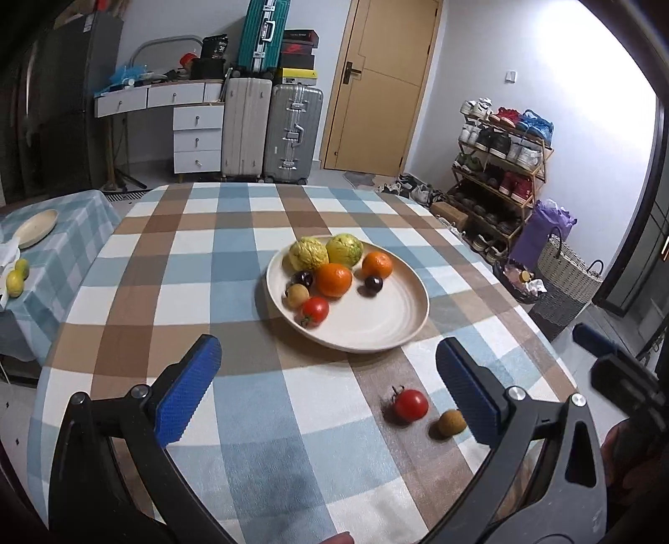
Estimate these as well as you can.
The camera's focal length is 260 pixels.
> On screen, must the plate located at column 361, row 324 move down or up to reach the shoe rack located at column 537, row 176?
up
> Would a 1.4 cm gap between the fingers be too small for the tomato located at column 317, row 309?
yes
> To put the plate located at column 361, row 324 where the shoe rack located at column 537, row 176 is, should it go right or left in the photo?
right
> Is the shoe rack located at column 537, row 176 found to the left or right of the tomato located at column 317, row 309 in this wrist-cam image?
right
